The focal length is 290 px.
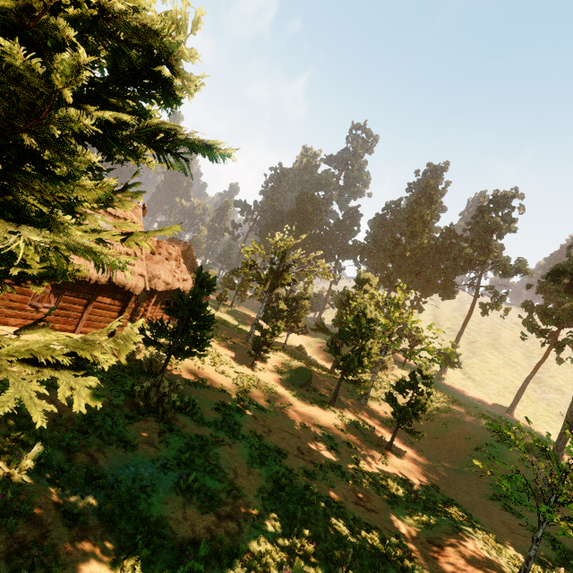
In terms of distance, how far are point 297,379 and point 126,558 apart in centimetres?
2043

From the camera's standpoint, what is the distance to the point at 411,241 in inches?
2125

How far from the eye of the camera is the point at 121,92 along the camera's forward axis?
308cm

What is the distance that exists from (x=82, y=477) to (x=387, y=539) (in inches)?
402

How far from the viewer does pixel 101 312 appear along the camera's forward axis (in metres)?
15.8

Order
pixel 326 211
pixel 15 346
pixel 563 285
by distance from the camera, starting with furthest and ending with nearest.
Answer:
pixel 326 211
pixel 563 285
pixel 15 346

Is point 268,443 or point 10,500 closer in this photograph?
point 10,500

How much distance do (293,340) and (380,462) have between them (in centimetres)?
2826

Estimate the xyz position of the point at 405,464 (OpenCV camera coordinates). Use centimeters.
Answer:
(749, 1121, 1808)

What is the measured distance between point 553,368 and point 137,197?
74.0 metres

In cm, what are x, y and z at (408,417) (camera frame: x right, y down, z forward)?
(782, 839, 1833)

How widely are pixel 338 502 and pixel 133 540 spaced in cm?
789

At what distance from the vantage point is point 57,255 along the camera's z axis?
2285 mm

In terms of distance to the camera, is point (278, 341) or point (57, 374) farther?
point (278, 341)

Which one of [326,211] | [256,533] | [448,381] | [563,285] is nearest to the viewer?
[256,533]

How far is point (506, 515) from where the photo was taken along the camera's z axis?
50.7 feet

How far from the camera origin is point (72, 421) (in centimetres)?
922

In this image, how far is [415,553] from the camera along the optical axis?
10.1 meters

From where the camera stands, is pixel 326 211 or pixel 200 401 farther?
pixel 326 211

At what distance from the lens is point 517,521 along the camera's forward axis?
15062 mm

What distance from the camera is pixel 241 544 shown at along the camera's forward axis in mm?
7059

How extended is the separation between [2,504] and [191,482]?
187 inches

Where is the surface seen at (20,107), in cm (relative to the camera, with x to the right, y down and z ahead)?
(-166, -111, 179)
